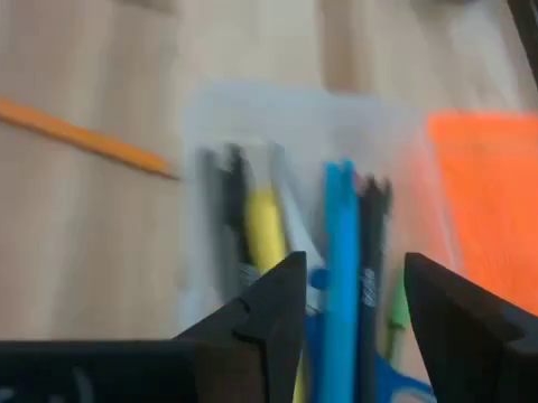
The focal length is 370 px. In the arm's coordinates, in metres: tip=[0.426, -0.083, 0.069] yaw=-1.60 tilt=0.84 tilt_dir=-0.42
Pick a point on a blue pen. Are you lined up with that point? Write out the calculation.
Blue pen: pixel (336, 387)
Where the gripper would land if lowered vertically: (276, 301)
Offset right in the image ≈ 0.018 m
Offset up in the image ≈ -0.036 m
Image right, in the arm's axes = (cos(yaw), sin(yaw)) = (cos(-1.60), sin(-1.60)) = (-0.029, -1.000)
Image up, in the arm's axes = (-sin(yaw), cos(yaw)) = (1.000, -0.029)
Move = offset right × image right + offset up × image up = 0.018 × (-0.029, -1.000) + (-0.036) × (1.000, -0.029) = (-0.037, -0.017) m
Goal = tip + move = (0.426, -0.083) + (-0.037, -0.017) = (0.389, -0.100) m
Distance to move = √((-0.037)² + (-0.017)²) = 0.041 m
Lined up (within 0.02 m)? 0.041 ≥ 0.02, so no
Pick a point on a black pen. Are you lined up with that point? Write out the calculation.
Black pen: pixel (377, 196)
Where the gripper would land if lowered vertically: (276, 301)
Offset right in the image ≈ 0.053 m
Offset up in the image ≈ 0.061 m
Image right, in the arm's axes = (cos(yaw), sin(yaw)) = (cos(-1.60), sin(-1.60)) = (-0.029, -1.000)
Image up, in the arm's axes = (-sin(yaw), cos(yaw)) = (1.000, -0.029)
Move = offset right × image right + offset up × image up = 0.053 × (-0.029, -1.000) + 0.061 × (1.000, -0.029) = (0.059, -0.055) m
Goal = tip + move = (0.426, -0.083) + (0.059, -0.055) = (0.485, -0.138) m
Distance to move = √(0.059² + (-0.055)²) = 0.081 m
Lined up (within 0.02 m)? 0.081 ≥ 0.02, so no
